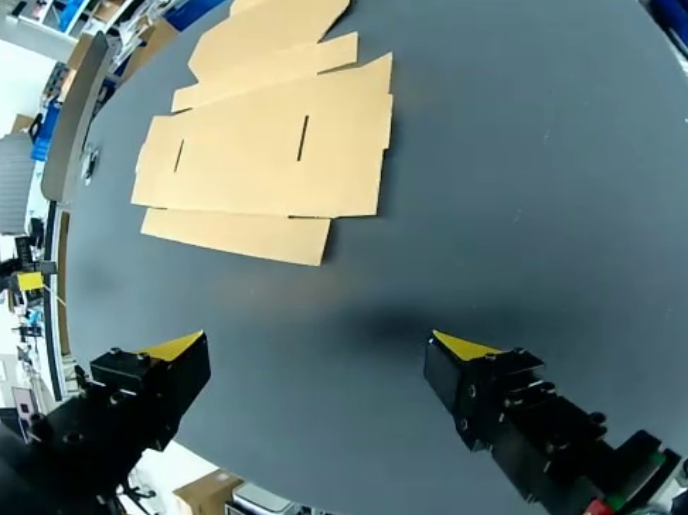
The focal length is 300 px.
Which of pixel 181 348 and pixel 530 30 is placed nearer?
pixel 181 348

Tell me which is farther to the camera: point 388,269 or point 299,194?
point 299,194

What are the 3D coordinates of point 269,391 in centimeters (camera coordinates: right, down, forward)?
(-6.3, 11.9, 23.9)

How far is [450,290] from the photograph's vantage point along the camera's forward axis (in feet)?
0.619

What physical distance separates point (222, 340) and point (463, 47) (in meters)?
0.345

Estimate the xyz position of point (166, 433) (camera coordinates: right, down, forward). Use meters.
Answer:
(-0.049, 0.052, 0.064)

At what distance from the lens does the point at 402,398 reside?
7.64 inches

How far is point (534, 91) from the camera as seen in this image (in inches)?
6.55

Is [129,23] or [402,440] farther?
[129,23]

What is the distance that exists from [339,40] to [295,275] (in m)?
0.228

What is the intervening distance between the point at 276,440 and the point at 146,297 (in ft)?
0.819

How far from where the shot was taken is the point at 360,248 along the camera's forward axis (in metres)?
0.217

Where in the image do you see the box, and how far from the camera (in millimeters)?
[268,136], 260 millimeters

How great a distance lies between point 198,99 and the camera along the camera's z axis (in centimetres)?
31.8

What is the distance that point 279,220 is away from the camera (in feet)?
0.806

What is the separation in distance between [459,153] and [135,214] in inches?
16.94

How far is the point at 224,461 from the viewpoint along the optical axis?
257 mm

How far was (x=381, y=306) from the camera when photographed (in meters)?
0.207
